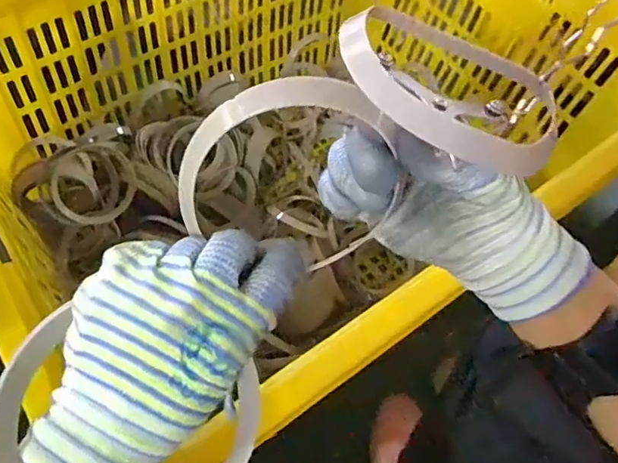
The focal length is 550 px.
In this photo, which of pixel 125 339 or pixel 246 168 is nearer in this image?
pixel 125 339

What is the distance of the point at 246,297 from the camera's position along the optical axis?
0.245 m

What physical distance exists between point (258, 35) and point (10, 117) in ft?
1.430

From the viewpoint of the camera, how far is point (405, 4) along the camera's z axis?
0.995 m

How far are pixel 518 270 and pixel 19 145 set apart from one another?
2.299 feet

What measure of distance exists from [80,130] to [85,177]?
0.319 feet

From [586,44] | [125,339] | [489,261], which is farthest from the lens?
[586,44]

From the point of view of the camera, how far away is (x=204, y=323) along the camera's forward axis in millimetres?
229

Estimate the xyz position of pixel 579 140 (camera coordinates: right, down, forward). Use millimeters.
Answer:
(405, -143, 865)

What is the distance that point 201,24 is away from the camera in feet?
2.733

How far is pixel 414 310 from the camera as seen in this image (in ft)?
1.491

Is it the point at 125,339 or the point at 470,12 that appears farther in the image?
the point at 470,12

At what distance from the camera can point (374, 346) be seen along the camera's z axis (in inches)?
17.60

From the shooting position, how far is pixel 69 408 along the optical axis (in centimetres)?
24.0

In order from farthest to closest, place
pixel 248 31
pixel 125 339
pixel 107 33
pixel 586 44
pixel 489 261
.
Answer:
pixel 248 31, pixel 586 44, pixel 107 33, pixel 489 261, pixel 125 339

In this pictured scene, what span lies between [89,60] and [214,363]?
2.139 feet

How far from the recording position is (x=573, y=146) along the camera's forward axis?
2.878 feet

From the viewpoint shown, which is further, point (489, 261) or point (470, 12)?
point (470, 12)

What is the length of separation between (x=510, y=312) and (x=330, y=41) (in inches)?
33.59

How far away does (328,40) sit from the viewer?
1.062m

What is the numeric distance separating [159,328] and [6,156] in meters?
0.645

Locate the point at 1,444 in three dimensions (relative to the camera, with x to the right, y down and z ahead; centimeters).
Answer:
(-13.1, 8.9, 22.9)

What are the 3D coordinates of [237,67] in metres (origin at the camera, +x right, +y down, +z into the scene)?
(-0.133, -0.298, 0.956)
